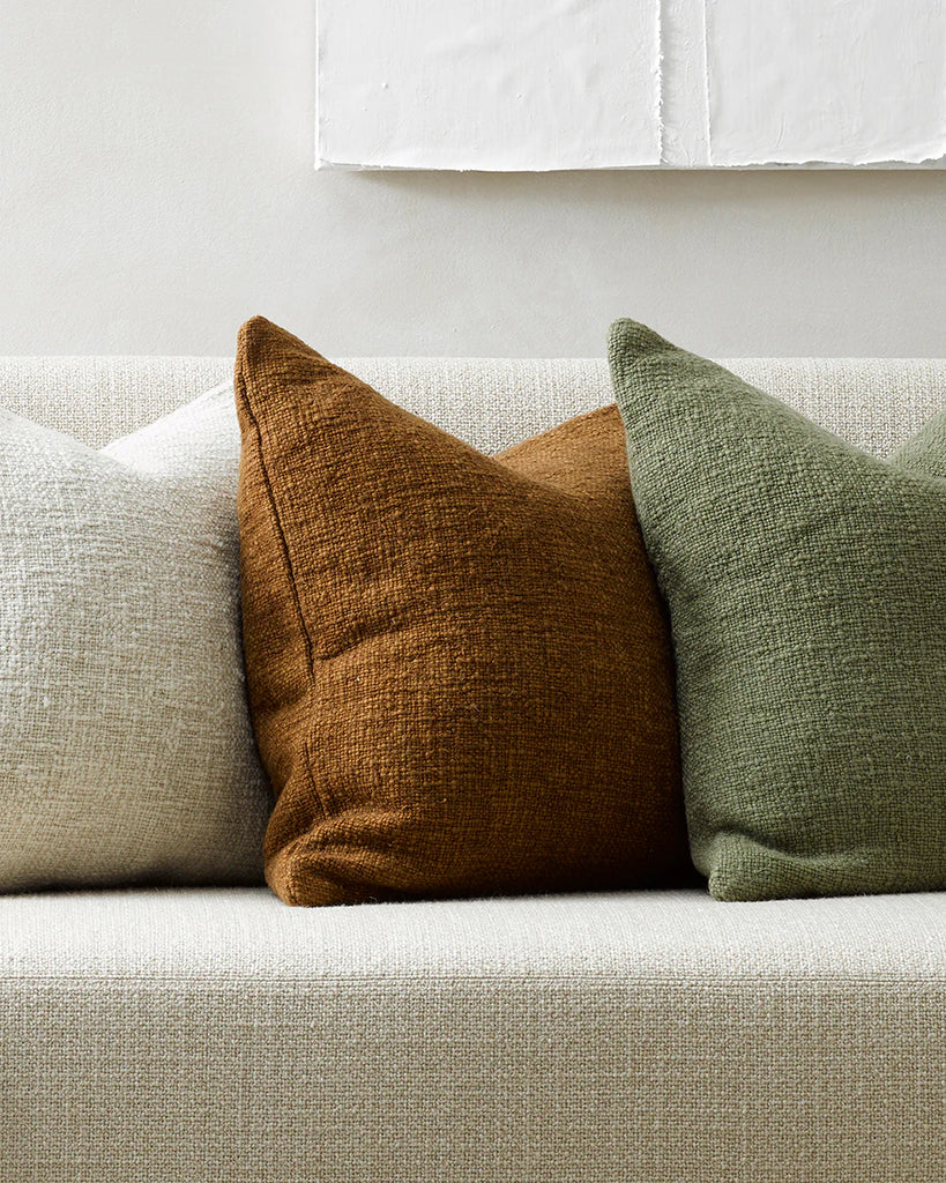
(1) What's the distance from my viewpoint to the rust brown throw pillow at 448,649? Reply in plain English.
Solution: About 1.55 m from the camera.
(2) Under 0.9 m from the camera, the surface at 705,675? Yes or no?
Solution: no
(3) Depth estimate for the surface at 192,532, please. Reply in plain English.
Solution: Close to 1.67 m.
